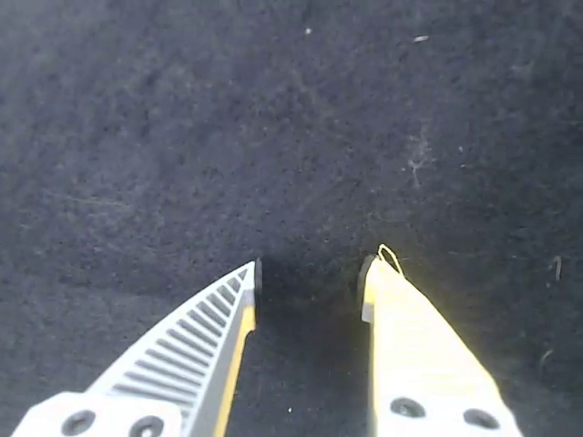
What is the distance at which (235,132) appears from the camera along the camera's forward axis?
0.11 meters

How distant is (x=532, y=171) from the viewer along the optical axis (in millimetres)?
107

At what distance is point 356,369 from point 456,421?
0.06 meters

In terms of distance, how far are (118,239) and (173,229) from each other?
1.6 cm

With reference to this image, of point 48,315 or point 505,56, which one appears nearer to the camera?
point 505,56

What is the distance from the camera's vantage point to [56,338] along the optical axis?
130mm

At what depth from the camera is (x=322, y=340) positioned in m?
0.12

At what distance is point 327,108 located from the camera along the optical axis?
10.5cm

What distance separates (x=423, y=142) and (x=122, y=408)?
0.291ft

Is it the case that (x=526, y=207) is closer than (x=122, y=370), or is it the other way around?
(x=122, y=370)

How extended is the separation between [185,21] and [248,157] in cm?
3.6

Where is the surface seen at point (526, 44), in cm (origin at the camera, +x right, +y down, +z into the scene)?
(5.8, -4.0, 9.8)

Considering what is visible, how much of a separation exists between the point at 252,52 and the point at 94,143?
48 mm

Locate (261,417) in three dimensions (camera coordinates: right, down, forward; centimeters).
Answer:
(-0.6, 6.6, 13.4)

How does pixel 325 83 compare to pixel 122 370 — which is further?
pixel 325 83

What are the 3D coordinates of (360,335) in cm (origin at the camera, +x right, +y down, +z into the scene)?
(2.4, 3.6, 12.4)

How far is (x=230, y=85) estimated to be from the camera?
105 mm

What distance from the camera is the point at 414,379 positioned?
0.08m

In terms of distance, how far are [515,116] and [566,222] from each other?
0.03m

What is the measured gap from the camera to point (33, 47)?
0.10 metres

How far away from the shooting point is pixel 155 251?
0.12 metres

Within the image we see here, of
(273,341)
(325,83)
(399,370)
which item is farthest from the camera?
(273,341)

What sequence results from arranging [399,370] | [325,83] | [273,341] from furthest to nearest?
1. [273,341]
2. [325,83]
3. [399,370]
